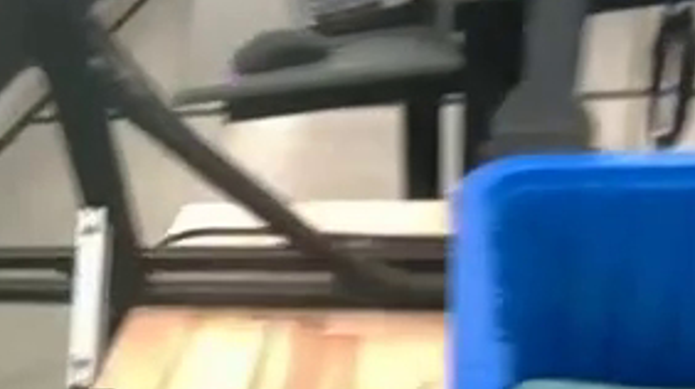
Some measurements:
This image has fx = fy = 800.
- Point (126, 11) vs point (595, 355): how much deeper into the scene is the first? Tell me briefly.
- About 11.9ft.
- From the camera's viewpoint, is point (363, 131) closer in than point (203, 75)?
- no
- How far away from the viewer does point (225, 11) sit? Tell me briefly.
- Roughly 4.0ft from the viewpoint.
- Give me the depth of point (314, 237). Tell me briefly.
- About 2.2ft.
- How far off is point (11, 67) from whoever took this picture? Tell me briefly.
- 11.3ft from the camera.
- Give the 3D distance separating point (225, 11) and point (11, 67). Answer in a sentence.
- That's roughly 8.5ft.
